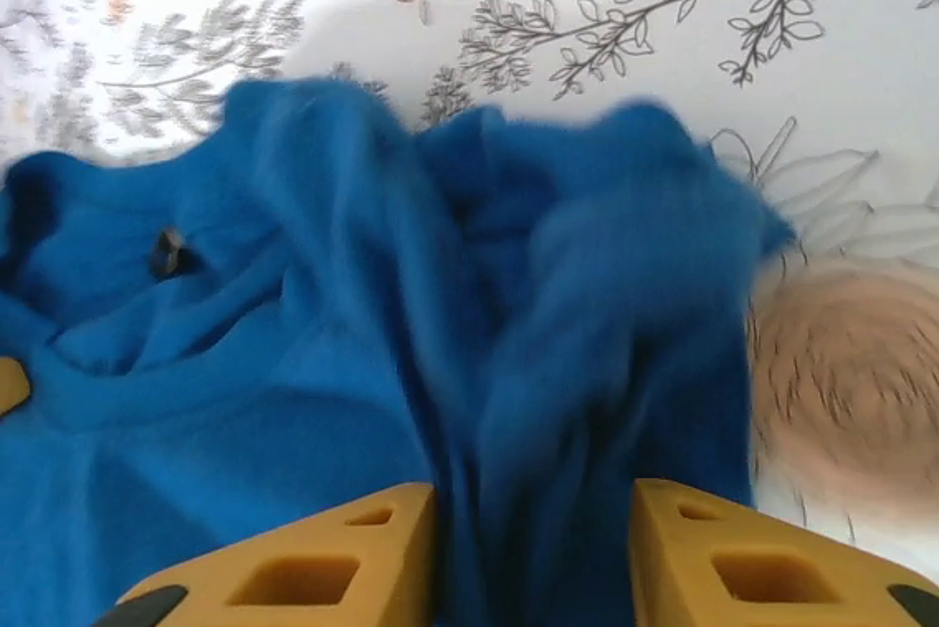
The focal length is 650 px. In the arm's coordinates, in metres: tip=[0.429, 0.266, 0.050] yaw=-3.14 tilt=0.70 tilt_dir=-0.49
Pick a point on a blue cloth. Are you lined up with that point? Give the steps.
Blue cloth: pixel (490, 308)
Going straight down, the gripper lands at: (542, 510)
Offset right in the picture ≈ -0.020 m
Offset up in the picture ≈ 0.025 m
Picture right, in the arm's axes = (cos(yaw), sin(yaw)) = (cos(-3.14), sin(-3.14)) = (-1.000, -0.002)
Picture up, in the arm's axes = (-sin(yaw), cos(yaw)) = (0.002, -1.000)
Move = offset right × picture right + offset up × picture up = -0.020 × (-1.000, -0.002) + 0.025 × (0.002, -1.000) = (0.020, -0.025) m
New position = tip + move = (0.429, 0.266) + (0.020, -0.025) = (0.449, 0.241) m
Length of the move = √(0.020² + (-0.025)²) = 0.032 m
Lined up (within 0.02 m)? 0.032 ≥ 0.02, so no
